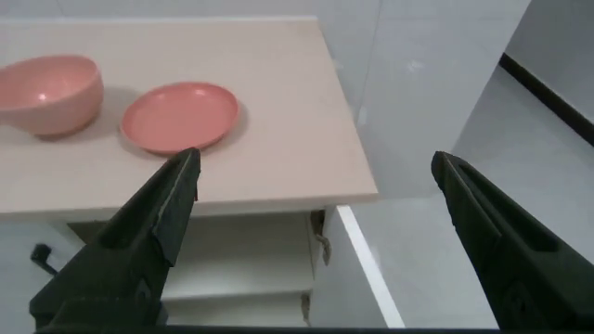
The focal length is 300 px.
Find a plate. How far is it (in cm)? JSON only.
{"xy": [179, 117], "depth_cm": 48.5}
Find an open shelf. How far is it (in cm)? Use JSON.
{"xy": [240, 260], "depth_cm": 71.9}
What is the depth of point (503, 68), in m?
2.076
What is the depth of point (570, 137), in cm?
168.0
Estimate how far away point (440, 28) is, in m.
0.875
